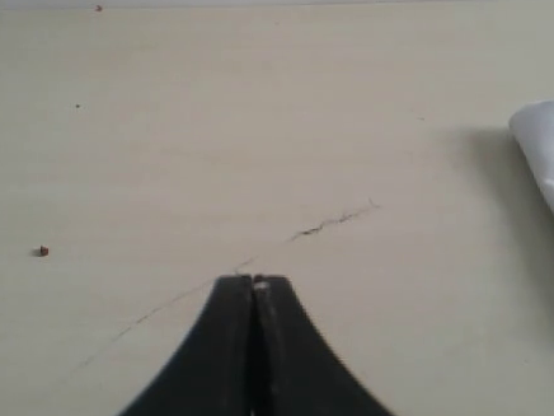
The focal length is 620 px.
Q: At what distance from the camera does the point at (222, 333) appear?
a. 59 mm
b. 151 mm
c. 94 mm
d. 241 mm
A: c. 94 mm
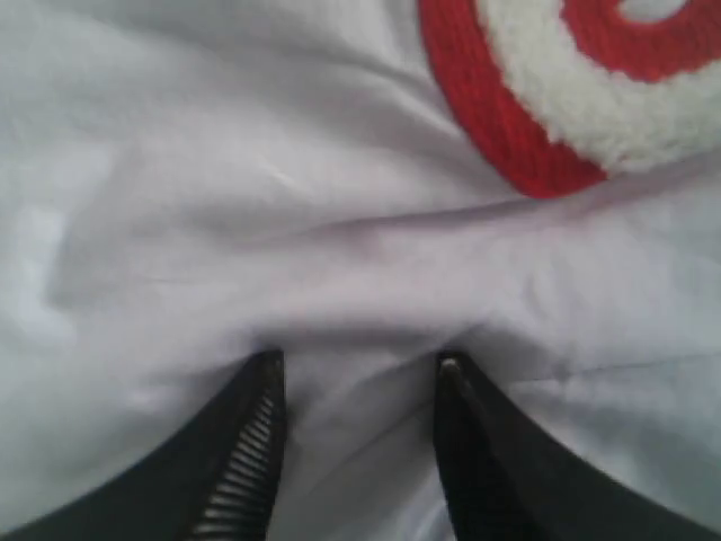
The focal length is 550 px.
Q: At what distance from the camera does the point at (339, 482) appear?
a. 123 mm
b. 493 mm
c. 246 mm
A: a. 123 mm
